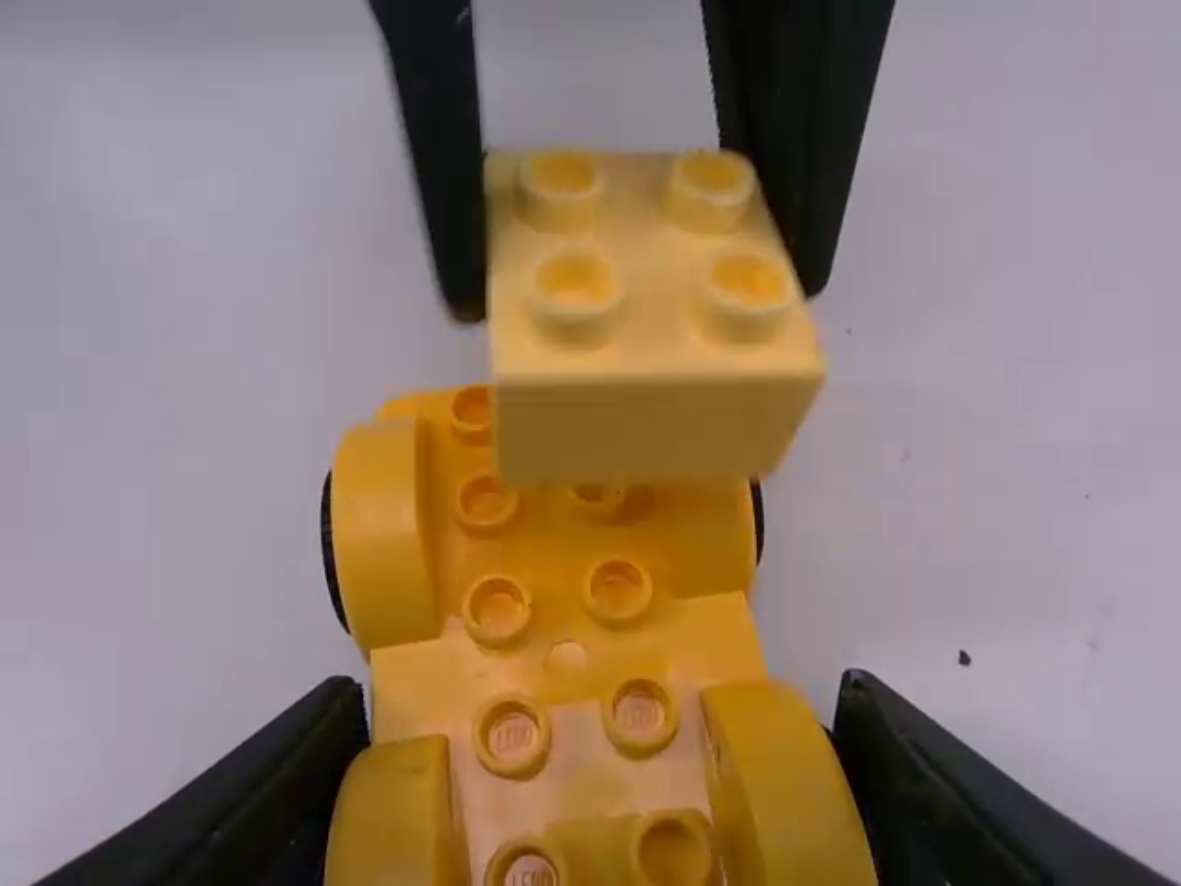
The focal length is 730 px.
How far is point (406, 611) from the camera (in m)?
0.092
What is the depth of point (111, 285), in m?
0.159
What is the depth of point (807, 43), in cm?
6.9
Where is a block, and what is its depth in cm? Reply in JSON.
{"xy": [657, 355], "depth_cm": 6.6}
